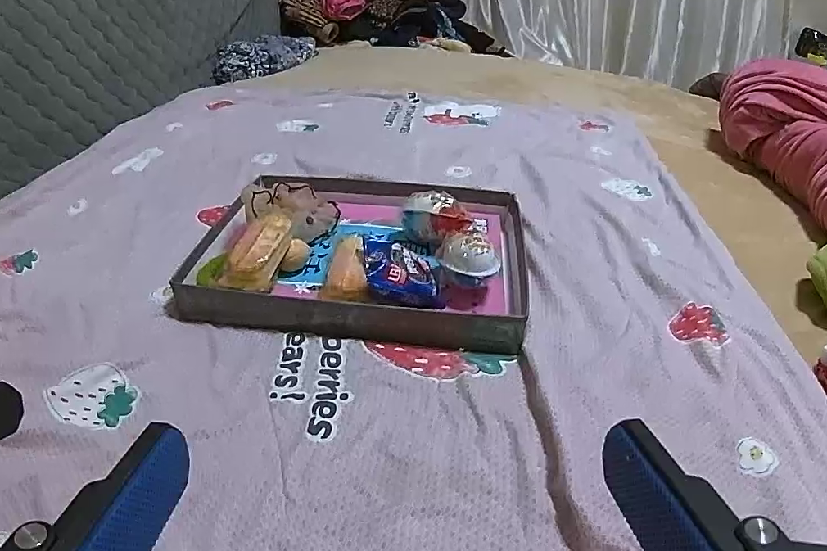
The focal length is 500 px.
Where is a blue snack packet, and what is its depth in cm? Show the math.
Location: (400, 277)
Opposite edges: (364, 270), (439, 270)
Size in pixels = 439 - 364 = 75 px
Actual size ≈ 6.7 cm
Distance from the camera = focal length × actual size / size in pixels = 500 × 6.7 / 75 = 44.7 cm
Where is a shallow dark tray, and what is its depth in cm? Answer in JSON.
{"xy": [347, 320], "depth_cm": 39.6}
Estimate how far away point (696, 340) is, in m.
0.377
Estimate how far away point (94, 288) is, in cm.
42.7
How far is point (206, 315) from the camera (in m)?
0.413
